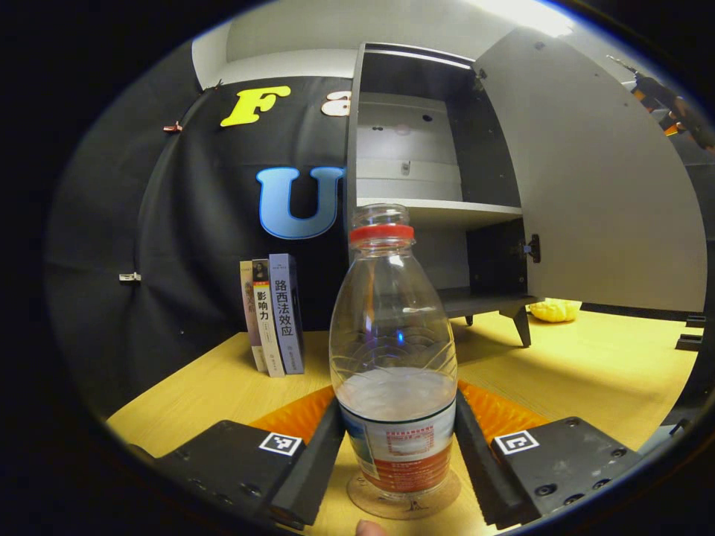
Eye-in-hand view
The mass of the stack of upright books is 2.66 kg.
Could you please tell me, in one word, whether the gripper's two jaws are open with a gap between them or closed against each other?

Open

camera to the point at (319, 117) longer than camera to the point at (596, 295)? True or false?

true

Say whether the point at (420, 336) is located less than 2 inches from the camera that shot this. True or false?

false

For the cabinet at (428, 186) and the bottle at (393, 357), which is farther from the camera? Answer in a sentence.

The more distant is the cabinet.

Measure the bottle at (393, 357) to the point at (194, 233), straight line. Give it in inches. Tell me briefly.

Straight line: 35.8 inches.

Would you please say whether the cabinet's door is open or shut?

The door is open.

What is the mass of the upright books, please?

2.66 kg

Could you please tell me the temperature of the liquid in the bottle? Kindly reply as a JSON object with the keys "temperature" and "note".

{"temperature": null, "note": "I can't tell the temperature from a photo."}

